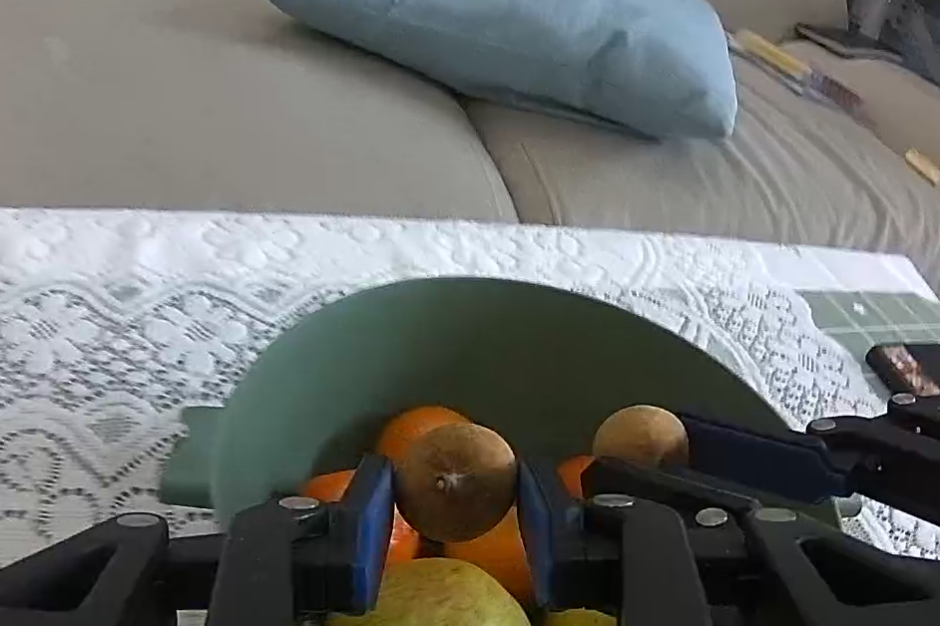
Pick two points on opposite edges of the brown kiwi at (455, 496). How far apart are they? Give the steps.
Actual size ≈ 2.5 cm
Opposite edges: (455, 424), (455, 541)
Apparent size = 541 - 424 = 117 px
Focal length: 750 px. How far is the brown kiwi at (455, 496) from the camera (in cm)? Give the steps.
Depth = focal length * actual size / apparent size = 750 * 2.5 / 117 = 16.0 cm
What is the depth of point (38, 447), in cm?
26.3
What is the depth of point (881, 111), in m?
1.036
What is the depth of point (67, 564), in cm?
8.0
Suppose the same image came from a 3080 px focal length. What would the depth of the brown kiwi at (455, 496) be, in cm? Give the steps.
Depth = focal length * actual size / apparent size = 3080 * 2.5 / 117 = 65.8 cm
